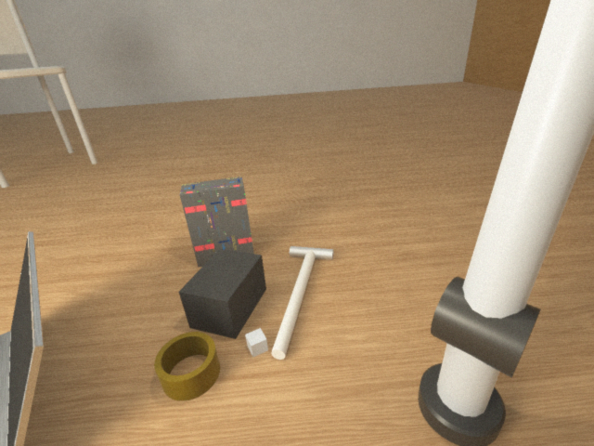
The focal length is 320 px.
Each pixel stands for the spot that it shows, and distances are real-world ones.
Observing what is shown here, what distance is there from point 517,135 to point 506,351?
22.1 cm

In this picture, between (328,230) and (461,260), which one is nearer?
(461,260)

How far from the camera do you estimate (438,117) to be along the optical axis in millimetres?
2162

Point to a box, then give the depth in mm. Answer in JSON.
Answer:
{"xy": [224, 293], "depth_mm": 579}

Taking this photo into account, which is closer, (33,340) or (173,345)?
(33,340)

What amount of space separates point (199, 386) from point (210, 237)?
1.193 feet

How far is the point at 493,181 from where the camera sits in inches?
46.33

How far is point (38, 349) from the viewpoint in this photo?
1.187 feet

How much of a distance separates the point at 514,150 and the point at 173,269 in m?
0.75

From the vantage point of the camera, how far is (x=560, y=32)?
0.886ft

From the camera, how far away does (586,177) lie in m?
1.16

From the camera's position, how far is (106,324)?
0.66m

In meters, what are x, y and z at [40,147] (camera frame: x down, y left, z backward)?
(-0.493, 1.673, -2.090)

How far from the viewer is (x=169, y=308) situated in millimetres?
691

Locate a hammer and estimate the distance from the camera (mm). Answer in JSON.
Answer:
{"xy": [297, 295], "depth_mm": 664}

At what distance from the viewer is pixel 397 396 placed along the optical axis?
491 millimetres

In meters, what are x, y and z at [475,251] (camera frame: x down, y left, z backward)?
(0.032, -0.202, -0.362)

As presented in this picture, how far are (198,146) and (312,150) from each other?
2.268 feet

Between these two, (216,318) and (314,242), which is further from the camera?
(314,242)
